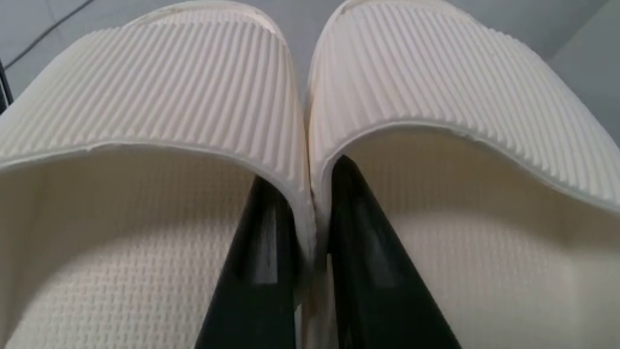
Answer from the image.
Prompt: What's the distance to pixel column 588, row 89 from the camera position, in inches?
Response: 11.9 in

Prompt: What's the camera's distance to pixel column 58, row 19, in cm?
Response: 86.4 cm

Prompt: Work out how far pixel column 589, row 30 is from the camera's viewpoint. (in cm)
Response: 28.8 cm

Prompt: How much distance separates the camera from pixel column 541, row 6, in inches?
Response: 12.4 in

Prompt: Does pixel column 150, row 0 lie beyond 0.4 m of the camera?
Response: yes

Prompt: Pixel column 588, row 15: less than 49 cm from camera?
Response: yes

